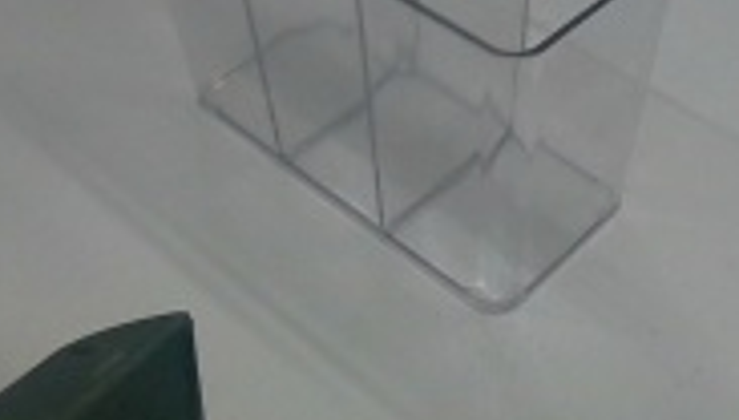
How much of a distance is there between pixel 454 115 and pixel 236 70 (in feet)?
0.291

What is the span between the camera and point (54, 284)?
0.247m

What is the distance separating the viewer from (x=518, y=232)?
20.6 centimetres

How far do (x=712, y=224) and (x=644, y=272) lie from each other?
29 mm

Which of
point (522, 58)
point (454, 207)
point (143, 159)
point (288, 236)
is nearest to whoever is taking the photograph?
point (522, 58)

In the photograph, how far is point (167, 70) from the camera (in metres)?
0.300

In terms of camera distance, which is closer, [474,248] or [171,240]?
[474,248]

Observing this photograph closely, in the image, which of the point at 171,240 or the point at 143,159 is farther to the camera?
the point at 143,159

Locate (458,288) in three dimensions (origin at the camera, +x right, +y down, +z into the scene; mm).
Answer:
(24, 21, 234)

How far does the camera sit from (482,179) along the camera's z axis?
190 millimetres

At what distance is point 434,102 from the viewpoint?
0.610 feet

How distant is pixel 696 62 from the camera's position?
0.290 metres

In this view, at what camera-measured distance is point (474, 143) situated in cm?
18.4

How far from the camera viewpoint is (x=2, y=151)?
0.280 metres

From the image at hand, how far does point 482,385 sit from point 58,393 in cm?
15.3

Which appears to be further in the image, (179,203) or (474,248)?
(179,203)

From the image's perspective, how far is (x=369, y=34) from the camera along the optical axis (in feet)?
0.623

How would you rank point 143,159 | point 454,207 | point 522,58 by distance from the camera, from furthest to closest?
point 143,159 > point 454,207 > point 522,58

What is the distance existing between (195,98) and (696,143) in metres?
0.156

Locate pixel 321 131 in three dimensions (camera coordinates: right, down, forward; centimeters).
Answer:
(-1.1, -2.0, 23.4)

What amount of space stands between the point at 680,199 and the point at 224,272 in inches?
5.15

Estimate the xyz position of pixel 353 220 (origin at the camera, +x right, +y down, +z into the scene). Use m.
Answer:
(-0.003, 0.003, 0.253)

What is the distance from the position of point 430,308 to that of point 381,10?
0.084m
